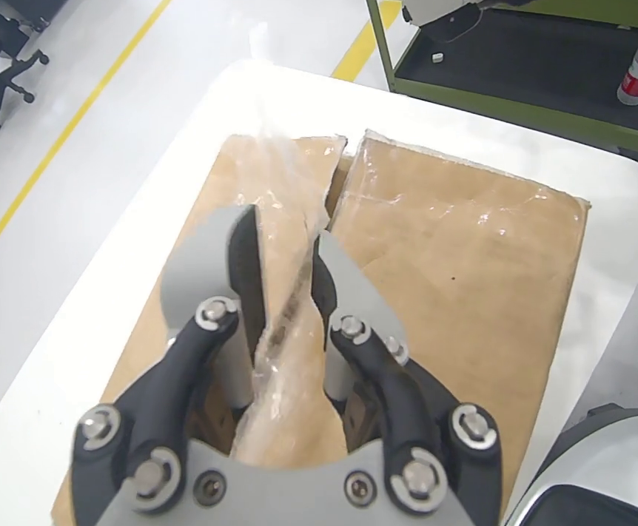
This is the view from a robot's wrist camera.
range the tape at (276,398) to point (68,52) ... 2941 mm.
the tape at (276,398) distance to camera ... 198 mm.
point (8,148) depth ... 2010 mm.
